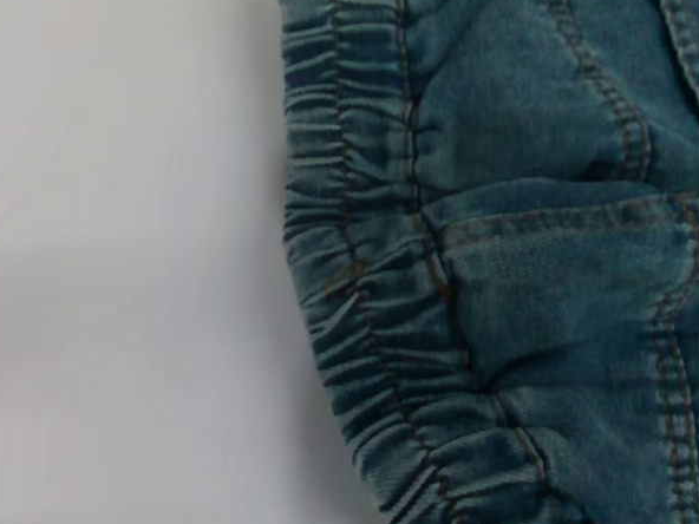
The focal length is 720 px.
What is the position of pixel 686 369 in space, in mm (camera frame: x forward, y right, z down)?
(218, 100, 32)

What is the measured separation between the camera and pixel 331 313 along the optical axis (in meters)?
0.218

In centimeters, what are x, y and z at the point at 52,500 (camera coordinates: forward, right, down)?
(21.5, -8.9, 7.1)

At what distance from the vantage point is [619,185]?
0.222m

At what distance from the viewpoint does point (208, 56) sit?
254 millimetres

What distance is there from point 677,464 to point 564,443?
34 millimetres

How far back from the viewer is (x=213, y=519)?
21.3cm

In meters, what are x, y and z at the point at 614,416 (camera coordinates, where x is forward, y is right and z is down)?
(0.214, 0.077, 0.045)

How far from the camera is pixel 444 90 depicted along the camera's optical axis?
23.4 cm

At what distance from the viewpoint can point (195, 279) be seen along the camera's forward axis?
0.233 meters

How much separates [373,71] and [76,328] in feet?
0.418

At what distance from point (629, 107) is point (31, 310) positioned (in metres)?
0.201

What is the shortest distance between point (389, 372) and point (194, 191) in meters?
0.089

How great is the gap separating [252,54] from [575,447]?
0.167m

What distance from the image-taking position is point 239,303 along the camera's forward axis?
230 millimetres

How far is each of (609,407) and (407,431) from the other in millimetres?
59

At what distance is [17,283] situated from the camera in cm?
23.3

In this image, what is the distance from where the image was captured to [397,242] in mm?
219
